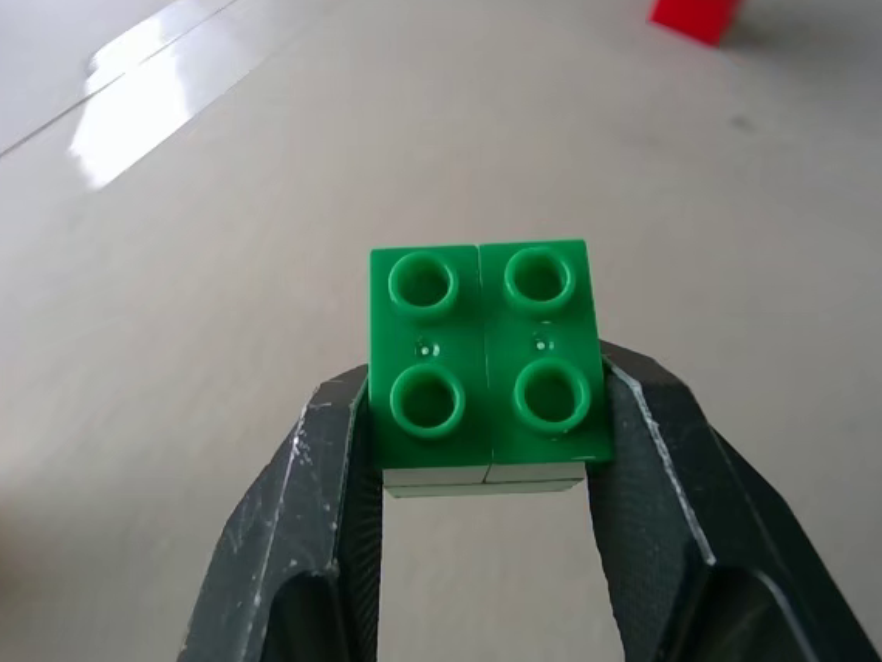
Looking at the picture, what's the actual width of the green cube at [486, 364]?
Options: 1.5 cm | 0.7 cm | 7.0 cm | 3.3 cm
3.3 cm
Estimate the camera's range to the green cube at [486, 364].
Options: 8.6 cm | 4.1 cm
8.6 cm
